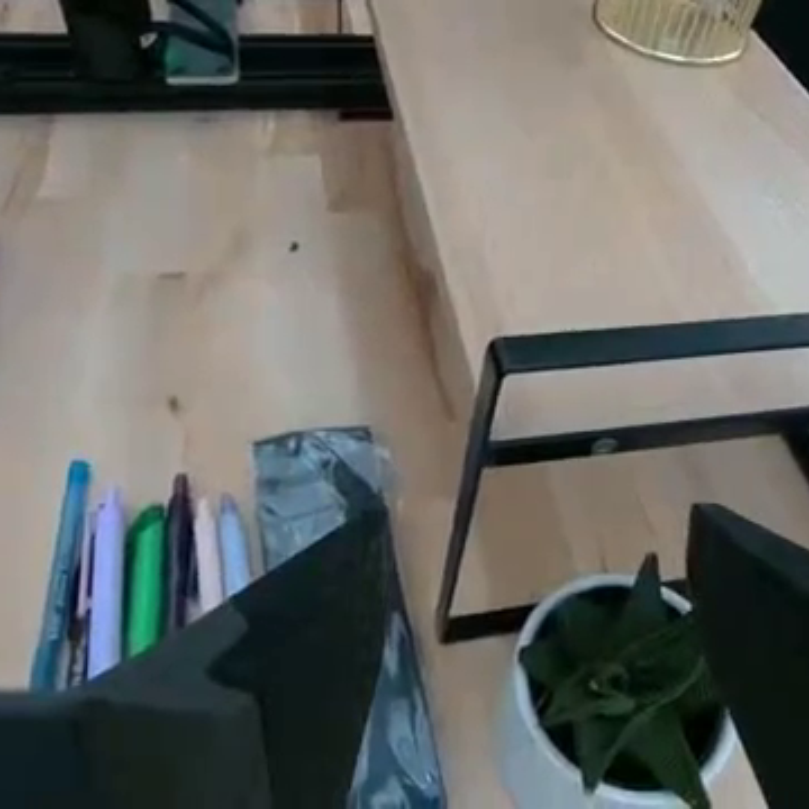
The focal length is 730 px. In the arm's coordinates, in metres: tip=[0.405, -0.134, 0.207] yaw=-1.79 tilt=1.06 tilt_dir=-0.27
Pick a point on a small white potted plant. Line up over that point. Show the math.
Small white potted plant: at (619, 686)
Spot straight below the gripper: below the picture
Gap right in the picture ~ 0.049 m
Gap up in the picture ~ 0.023 m
Picture right, in the arm's axes = (cos(yaw), sin(yaw)) = (cos(-1.79), sin(-1.79)) = (-0.217, -0.976)
Picture up, in the arm's axes = (-sin(yaw), cos(yaw)) = (0.976, -0.217)
Move = gap right * picture right + gap up * picture up = 0.049 * (-0.217, -0.976) + 0.023 * (0.976, -0.217) = (0.012, -0.053) m
Goal = tip + move = (0.405, -0.134) + (0.012, -0.053) = (0.417, -0.187) m
Length of the move = sqrt(0.012**2 + (-0.053)**2) = 0.054 m
Already lined up (within 0.02 m)? 0.054 >= 0.02, so no
